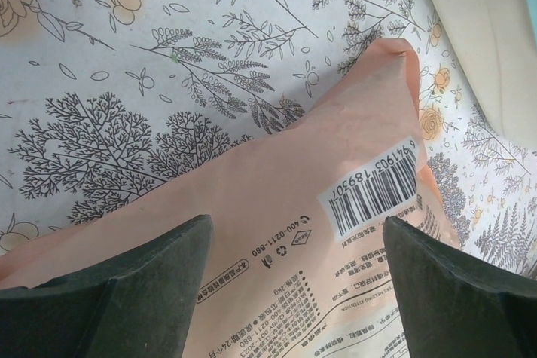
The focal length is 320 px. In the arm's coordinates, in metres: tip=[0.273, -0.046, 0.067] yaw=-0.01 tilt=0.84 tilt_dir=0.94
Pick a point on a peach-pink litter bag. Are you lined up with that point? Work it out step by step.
Peach-pink litter bag: pixel (300, 192)
Where the gripper would land if it went straight down: (289, 216)
Error right in the image ≈ 0.008 m
Error up in the image ≈ 0.010 m
Image right, in the arm's axes = (cos(yaw), sin(yaw)) = (cos(-0.01), sin(-0.01)) = (1.000, -0.010)
Image up, in the arm's axes = (-sin(yaw), cos(yaw)) = (0.010, 1.000)
Move = error right · image right + error up · image up = 0.008 · (1.000, -0.010) + 0.010 · (0.010, 1.000) = (0.008, 0.010) m
Goal = tip + move = (0.273, -0.046) + (0.008, 0.010) = (0.281, -0.036) m
Length of the move = √(0.008² + 0.010²) = 0.013 m
Lined up (within 0.02 m)? 0.013 < 0.02, so yes
